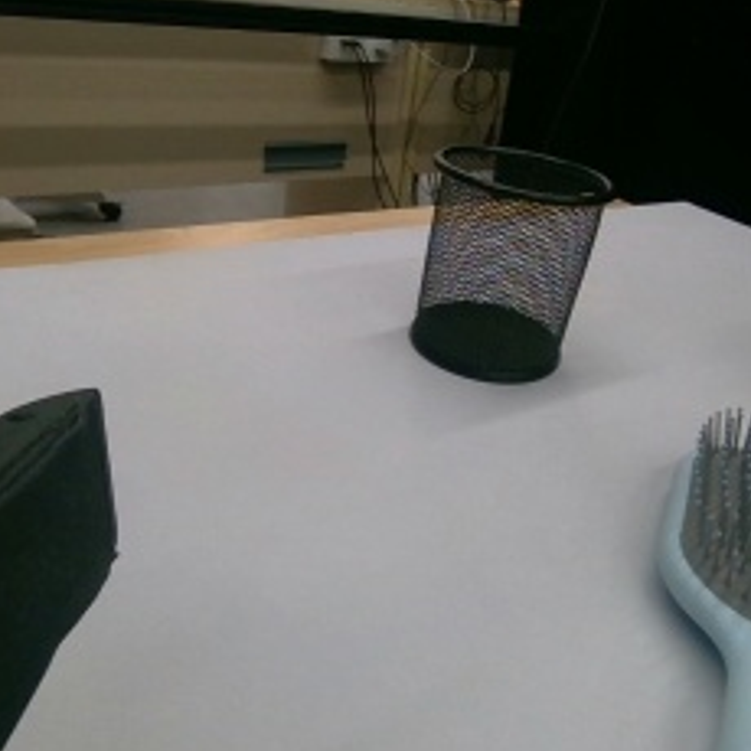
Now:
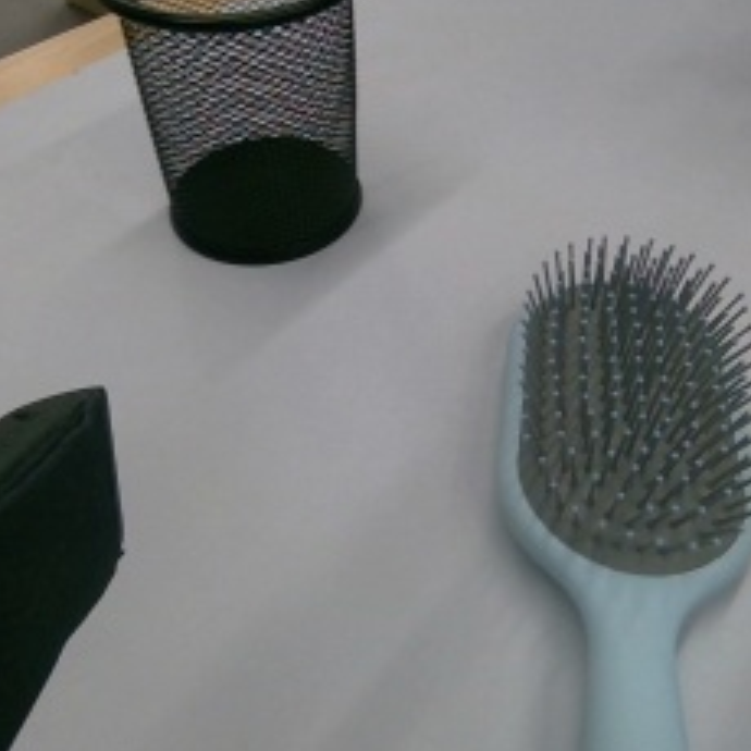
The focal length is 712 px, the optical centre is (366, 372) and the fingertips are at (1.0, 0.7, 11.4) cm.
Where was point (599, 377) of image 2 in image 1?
out of view
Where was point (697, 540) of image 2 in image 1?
out of view
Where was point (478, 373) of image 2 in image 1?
[643, 492]
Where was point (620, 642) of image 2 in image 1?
out of view
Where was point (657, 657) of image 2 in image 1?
out of view
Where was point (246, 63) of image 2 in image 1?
[517, 231]
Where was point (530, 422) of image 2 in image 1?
[694, 512]
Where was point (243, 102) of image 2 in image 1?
[504, 257]
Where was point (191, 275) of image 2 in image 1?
[416, 373]
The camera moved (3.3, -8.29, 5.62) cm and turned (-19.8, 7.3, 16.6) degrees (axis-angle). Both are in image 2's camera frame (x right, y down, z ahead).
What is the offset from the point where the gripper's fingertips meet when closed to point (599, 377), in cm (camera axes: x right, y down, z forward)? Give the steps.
Match in image 1: out of view, so can't triangulate
Depth by eye ≈ 21.3 cm
Right of the camera = (x - centre x) · depth / focal length = (599 - 366) · 21.3 / 712 = 7.0 cm
Down from the camera = (y - centre y) · depth / focal length = (377 - 372) · 21.3 / 712 = 0.1 cm
Offset = (right, down, depth) - fingertips = (7.0, 0.1, 21.3) - (1.0, 0.7, 11.4) = (6.0, -0.6, 9.9) cm
Between the fingers? no
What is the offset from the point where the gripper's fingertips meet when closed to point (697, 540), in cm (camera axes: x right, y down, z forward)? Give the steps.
Match in image 1: out of view, so can't triangulate
Depth by eye ≈ 18.5 cm
Right of the camera = (x - centre x) · depth / focal length = (697 - 366) · 18.5 / 712 = 8.6 cm
Down from the camera = (y - centre y) · depth / focal length = (540 - 372) · 18.5 / 712 = 4.4 cm
Offset = (right, down, depth) - fingertips = (8.6, 4.4, 18.5) - (1.0, 0.7, 11.4) = (7.6, 3.7, 7.1) cm
Between the fingers? no
